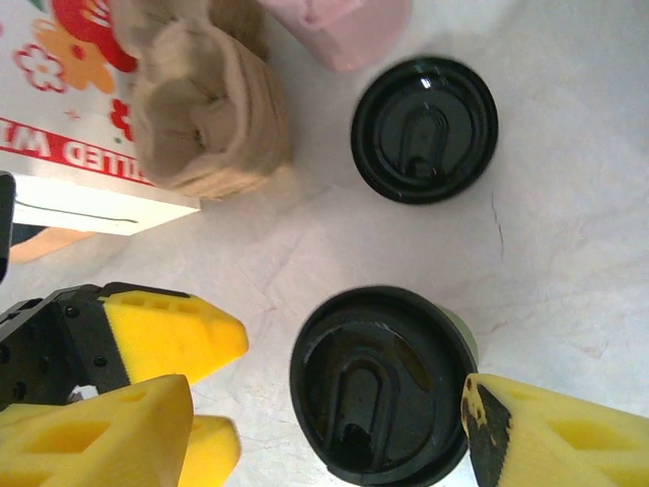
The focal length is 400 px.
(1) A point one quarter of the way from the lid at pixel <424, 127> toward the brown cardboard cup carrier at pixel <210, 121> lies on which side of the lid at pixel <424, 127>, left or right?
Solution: left
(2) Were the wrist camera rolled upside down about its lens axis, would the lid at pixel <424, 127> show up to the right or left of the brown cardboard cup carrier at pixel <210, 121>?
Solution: left
